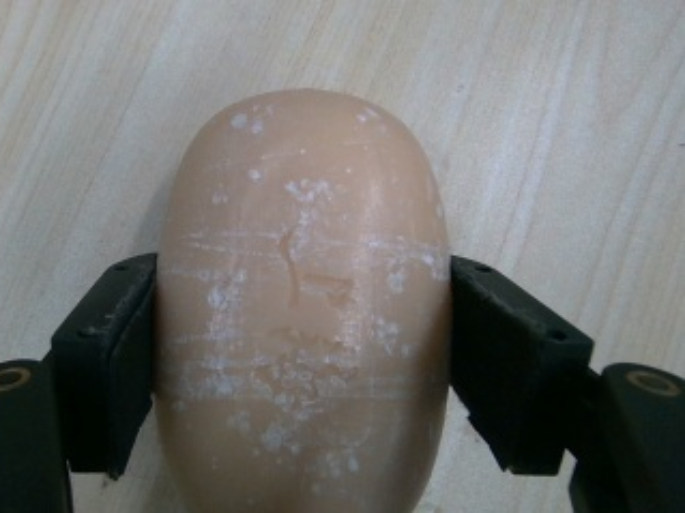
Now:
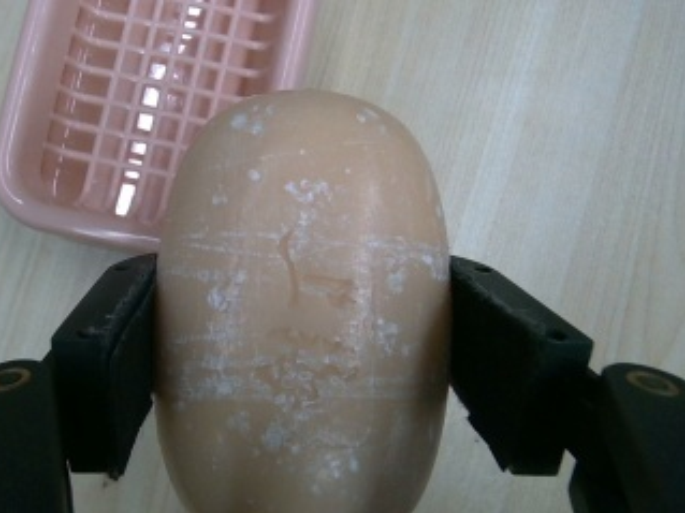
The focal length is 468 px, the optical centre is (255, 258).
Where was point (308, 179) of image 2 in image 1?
moved
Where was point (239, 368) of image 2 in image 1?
moved
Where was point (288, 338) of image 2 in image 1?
moved
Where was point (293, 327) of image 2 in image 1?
moved
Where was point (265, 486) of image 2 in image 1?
moved
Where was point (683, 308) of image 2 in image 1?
[652, 57]
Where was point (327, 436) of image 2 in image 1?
moved
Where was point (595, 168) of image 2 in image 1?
out of view
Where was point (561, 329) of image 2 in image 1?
on the gripper
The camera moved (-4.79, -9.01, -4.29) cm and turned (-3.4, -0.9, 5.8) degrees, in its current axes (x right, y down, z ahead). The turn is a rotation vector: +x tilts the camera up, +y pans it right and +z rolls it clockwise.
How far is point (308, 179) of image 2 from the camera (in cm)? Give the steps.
Match in image 1: it moved, so can't triangulate
Depth by eye ≈ 7.7 cm
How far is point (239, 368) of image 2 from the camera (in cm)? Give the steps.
Match in image 1: it moved, so can't triangulate
Depth by eye ≈ 7.4 cm
